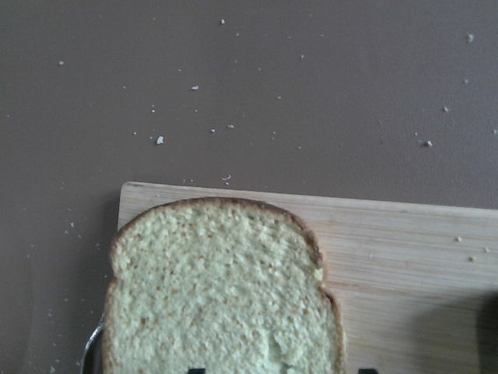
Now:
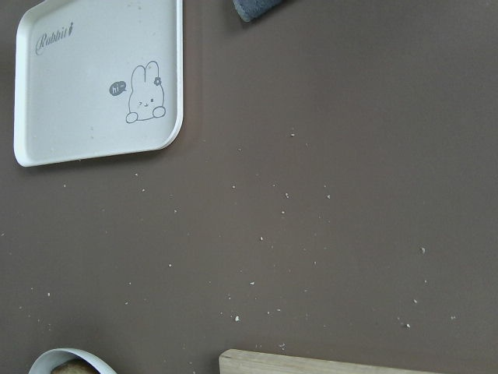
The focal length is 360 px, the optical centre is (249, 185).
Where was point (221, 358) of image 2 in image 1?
[124, 186]
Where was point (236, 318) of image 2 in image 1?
[159, 139]
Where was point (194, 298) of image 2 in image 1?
[94, 111]
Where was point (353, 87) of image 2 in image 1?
out of view
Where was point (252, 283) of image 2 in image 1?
[195, 88]
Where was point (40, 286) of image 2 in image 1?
out of view
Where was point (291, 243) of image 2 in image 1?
[269, 30]
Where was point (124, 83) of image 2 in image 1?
out of view
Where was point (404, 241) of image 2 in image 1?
[441, 29]
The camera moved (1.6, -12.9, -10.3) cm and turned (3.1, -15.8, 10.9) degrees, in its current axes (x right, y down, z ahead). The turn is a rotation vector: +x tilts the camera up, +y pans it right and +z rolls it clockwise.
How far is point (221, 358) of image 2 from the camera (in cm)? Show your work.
In image 1: (124, 186)
Lens distortion: small
Without the rotation = (124, 186) rotated by (-3.1, 15.8, -10.9) degrees = (231, 218)
Disparity in y = 218 - 358 = -140 px
Pixels from centre = 218 - 185 = 33 px
Depth = (focal length × move down - pixels from centre × move ahead) / disparity = (360 × (-12.9) - 33 × (-10.3)) / (-140) = (-4644 - (-339.9)) / (-140) = -4304.1 / (-140) = 30.7 cm
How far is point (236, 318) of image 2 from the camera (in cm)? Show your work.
In image 1: (159, 139)
Lens distortion: small
Without the rotation = (159, 139) rotated by (-3.1, 15.8, -10.9) degrees = (255, 168)
Disparity in y = 168 - 318 = -150 px
Pixels from centre = 168 - 185 = -17 px
Depth = (focal length × move down - pixels from centre × move ahead) / disparity = (360 × (-12.9) - (-17) × (-10.3)) / (-150) = (-4644 - 175.1) / (-150) = -4819.1 / (-150) = 32.1 cm
